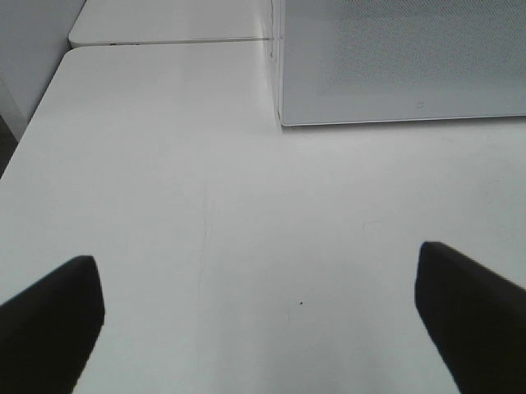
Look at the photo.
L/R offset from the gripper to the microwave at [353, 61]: right: 10.9 cm
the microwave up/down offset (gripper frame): up: 3.4 cm
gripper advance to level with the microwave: 37.0 cm
